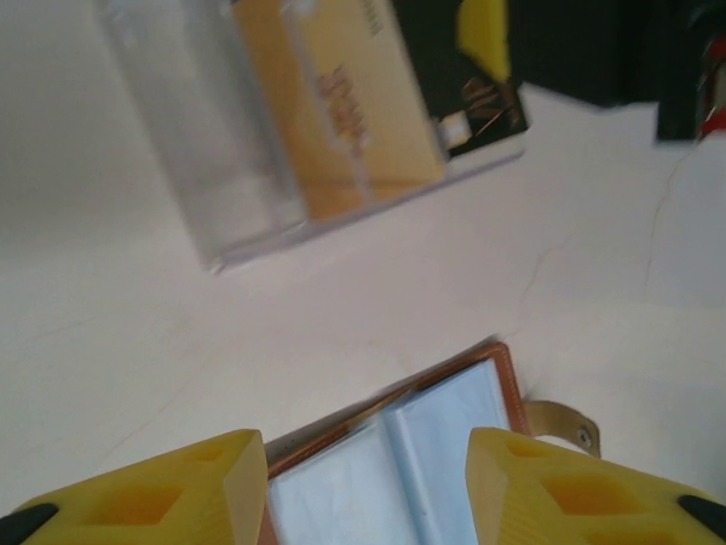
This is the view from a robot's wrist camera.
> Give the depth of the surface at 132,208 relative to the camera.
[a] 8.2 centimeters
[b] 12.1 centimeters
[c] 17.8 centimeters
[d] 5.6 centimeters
c
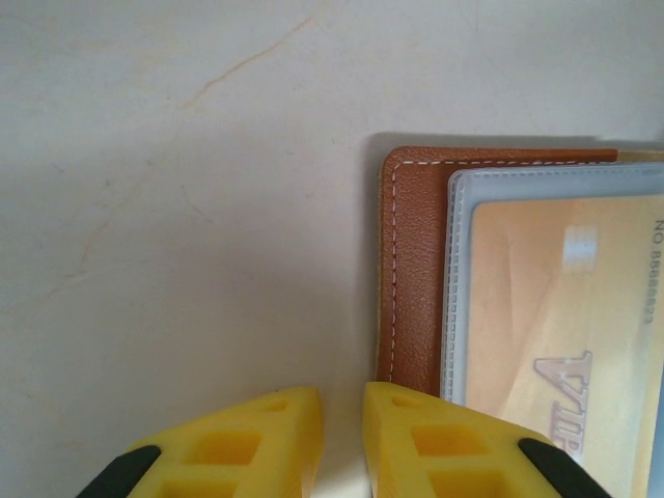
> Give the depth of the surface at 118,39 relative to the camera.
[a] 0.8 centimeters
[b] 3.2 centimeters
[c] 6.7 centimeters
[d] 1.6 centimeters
c
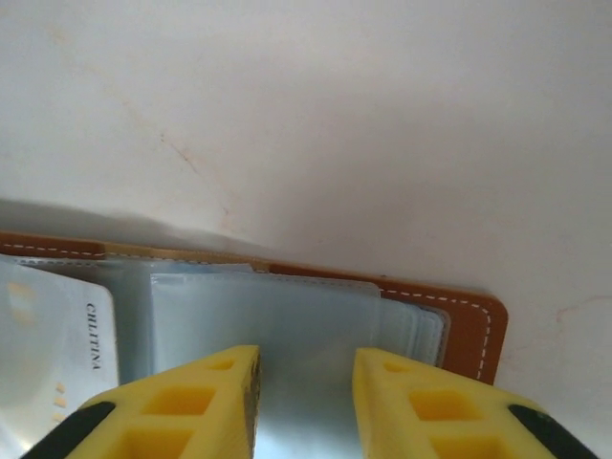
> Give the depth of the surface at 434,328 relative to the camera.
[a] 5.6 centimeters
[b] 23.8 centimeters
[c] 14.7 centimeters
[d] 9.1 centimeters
d
